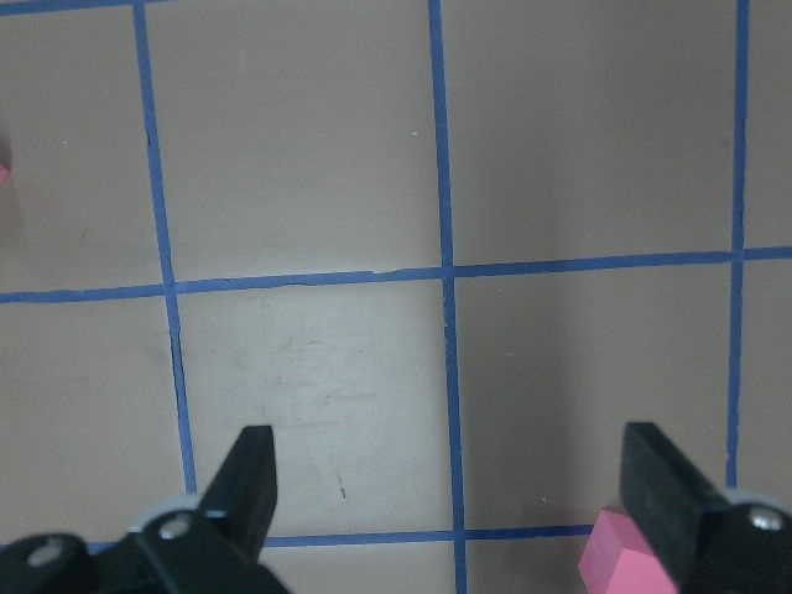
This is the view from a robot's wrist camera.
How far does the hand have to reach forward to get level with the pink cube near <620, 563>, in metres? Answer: about 0.252 metres
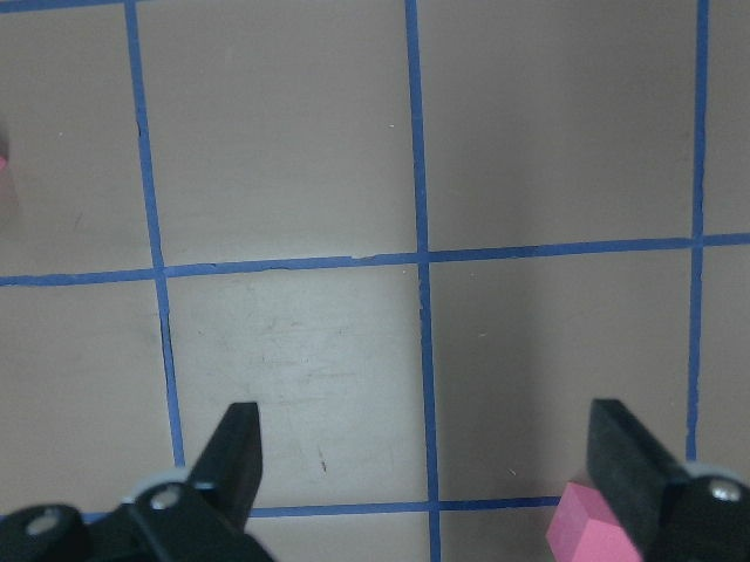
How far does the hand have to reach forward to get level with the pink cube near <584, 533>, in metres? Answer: about 0.253 metres
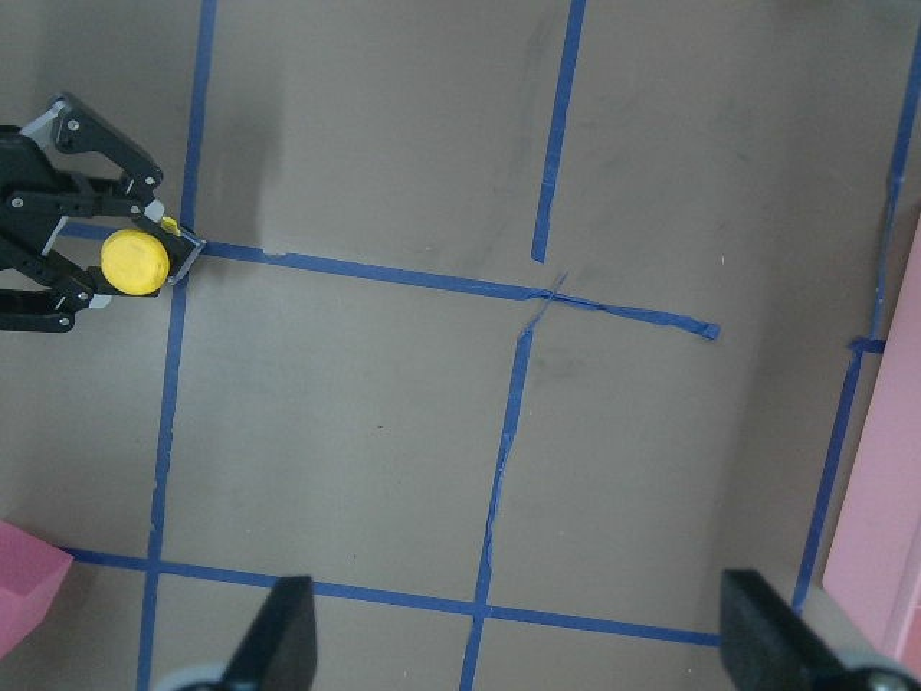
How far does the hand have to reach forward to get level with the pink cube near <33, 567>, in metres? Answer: about 0.283 metres
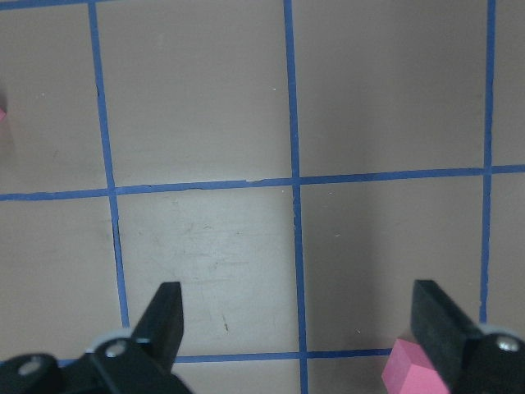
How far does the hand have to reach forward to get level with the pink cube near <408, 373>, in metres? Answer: about 0.253 metres
